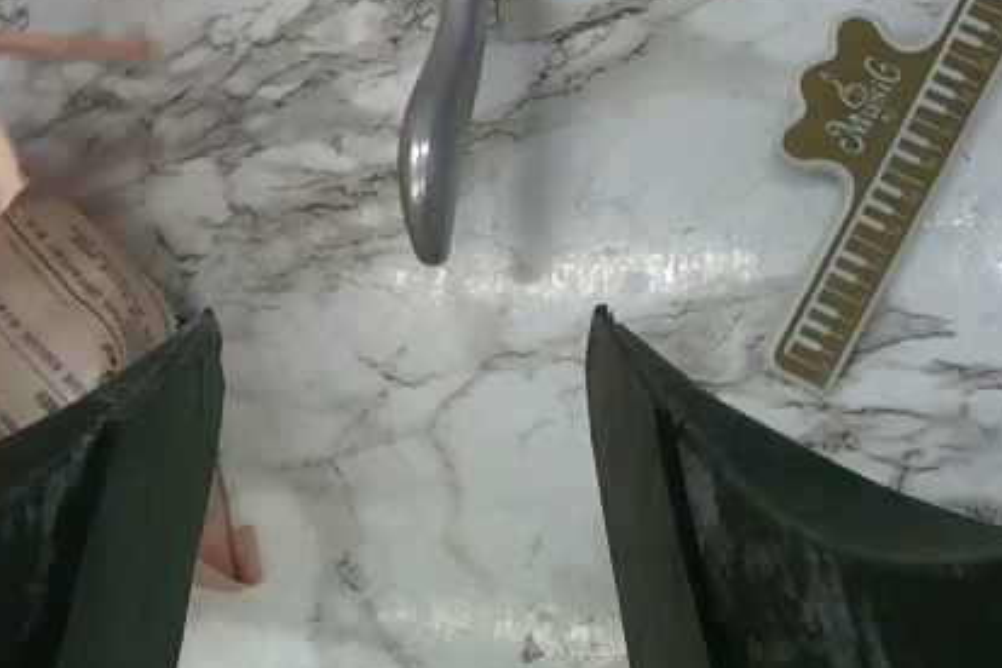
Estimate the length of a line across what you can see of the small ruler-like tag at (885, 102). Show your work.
Real size ≈ 4.3 cm
Edge pixels: (814, 63), (956, 141)
Size in the image = √((956 − 814)² + (141 − 63)²) = 162 px
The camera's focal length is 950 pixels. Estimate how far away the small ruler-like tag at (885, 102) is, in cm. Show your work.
Depth = focal length × real size / size in the image = 950 × 4.3 / 162 = 25.2 cm
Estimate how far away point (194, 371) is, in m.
0.130
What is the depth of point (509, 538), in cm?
29.9
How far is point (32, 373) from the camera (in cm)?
28.4
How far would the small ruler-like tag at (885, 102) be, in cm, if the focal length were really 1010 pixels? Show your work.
Depth = focal length × real size / size in the image = 1010 × 4.3 / 162 = 26.8 cm
